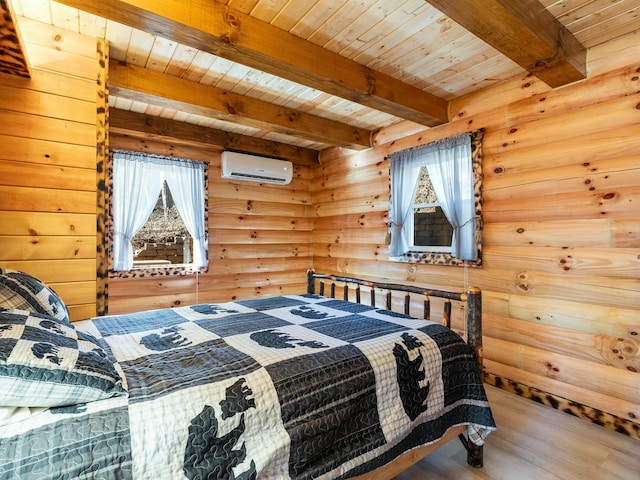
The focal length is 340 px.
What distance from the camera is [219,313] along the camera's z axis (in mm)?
2139

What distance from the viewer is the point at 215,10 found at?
172 centimetres

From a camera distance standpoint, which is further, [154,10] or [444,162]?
[444,162]

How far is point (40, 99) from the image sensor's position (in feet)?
6.30

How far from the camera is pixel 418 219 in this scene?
3.38m

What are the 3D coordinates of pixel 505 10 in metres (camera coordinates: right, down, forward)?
(0.85, -1.05, 1.57)

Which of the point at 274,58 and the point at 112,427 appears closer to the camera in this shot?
the point at 112,427

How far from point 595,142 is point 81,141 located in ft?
10.5

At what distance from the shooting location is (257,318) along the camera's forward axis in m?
2.00

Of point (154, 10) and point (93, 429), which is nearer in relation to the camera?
point (93, 429)

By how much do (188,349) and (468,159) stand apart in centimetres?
257

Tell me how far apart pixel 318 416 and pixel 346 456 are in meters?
0.20

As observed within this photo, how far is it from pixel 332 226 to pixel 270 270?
97 cm

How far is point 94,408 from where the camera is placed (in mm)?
957

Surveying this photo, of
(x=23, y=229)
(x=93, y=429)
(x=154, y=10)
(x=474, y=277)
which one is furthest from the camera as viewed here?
(x=474, y=277)

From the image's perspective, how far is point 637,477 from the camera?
169cm

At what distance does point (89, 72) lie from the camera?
206 cm

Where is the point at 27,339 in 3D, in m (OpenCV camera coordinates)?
(-0.87, 0.30, 1.02)

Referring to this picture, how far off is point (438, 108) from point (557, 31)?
1079 millimetres

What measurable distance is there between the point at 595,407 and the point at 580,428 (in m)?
0.19

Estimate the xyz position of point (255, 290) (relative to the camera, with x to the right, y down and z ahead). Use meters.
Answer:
(-0.80, 0.62, 4.21)

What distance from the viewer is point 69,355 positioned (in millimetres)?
1030

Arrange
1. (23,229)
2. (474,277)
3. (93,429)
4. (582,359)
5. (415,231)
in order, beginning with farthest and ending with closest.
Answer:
(415,231) > (474,277) > (582,359) > (23,229) > (93,429)
